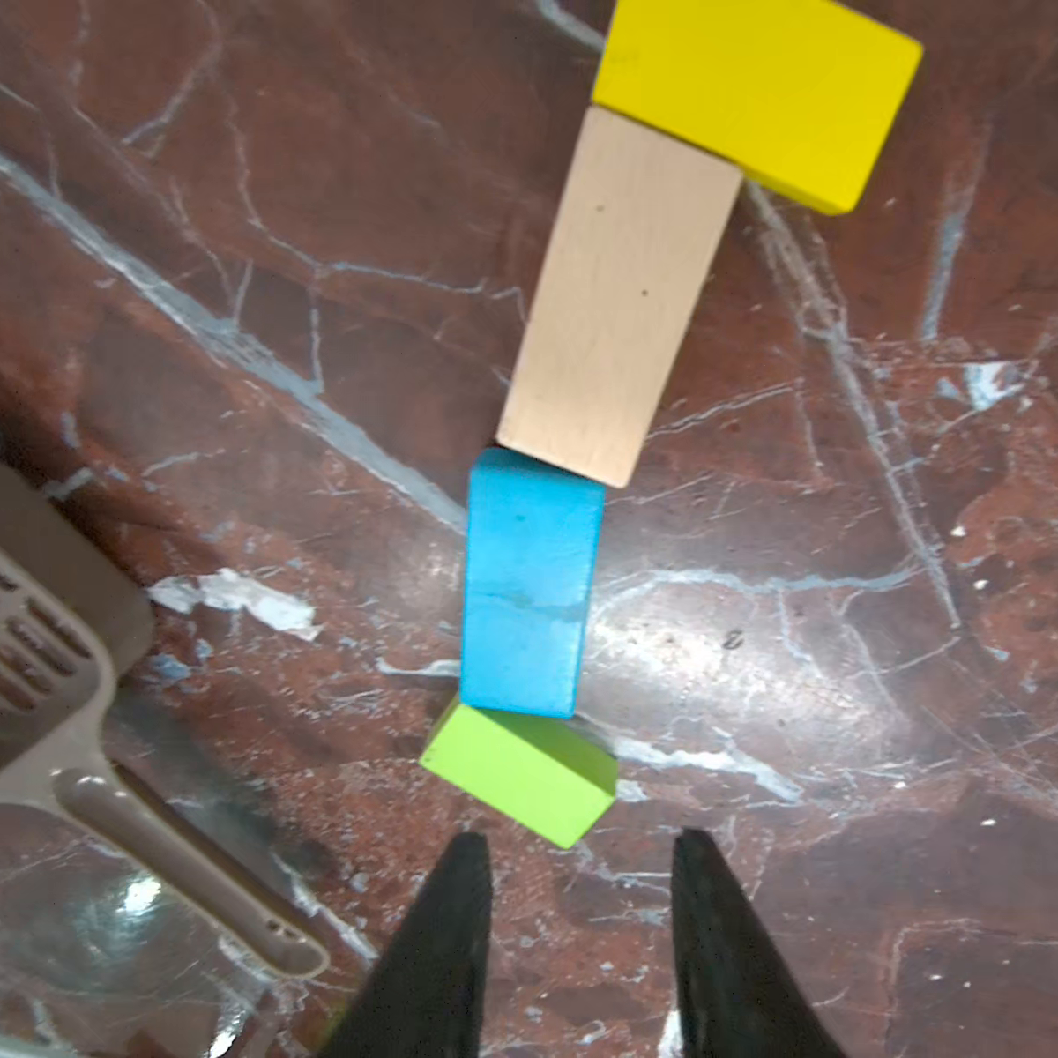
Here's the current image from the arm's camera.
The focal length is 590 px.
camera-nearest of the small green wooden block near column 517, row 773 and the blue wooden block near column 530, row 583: the blue wooden block
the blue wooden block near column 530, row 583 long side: 6.1 cm
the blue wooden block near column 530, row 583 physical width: 2.9 cm
